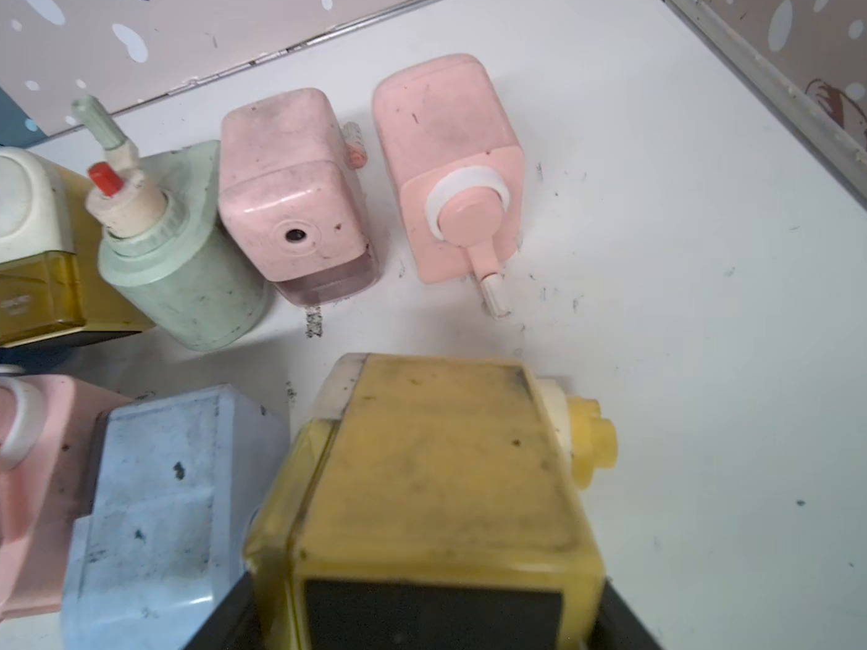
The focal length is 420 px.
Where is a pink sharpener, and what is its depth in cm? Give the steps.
Position in the image: (444, 129)
Endpoints: (401, 207), (523, 172)
Span in pixels = √((523 - 401)² + (207 - 172)²) = 127 px
Actual span ≈ 5.3 cm
Distance = focal length · actual span / span in pixels = 420 · 5.3 / 127 = 17.5 cm
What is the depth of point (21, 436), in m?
0.149
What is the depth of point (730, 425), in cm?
18.2
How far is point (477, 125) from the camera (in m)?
0.167
